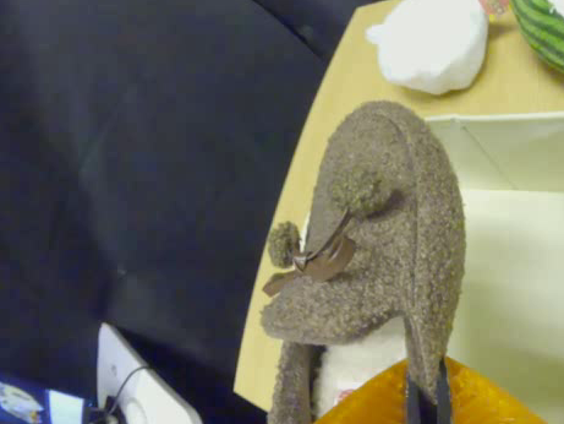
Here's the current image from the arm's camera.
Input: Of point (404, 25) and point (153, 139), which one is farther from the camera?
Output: point (153, 139)
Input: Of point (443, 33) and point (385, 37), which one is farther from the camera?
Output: point (385, 37)
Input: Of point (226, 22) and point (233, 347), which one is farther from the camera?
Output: point (233, 347)
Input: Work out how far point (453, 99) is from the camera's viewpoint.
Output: approximately 448 millimeters
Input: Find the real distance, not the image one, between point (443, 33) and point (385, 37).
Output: approximately 84 millimeters
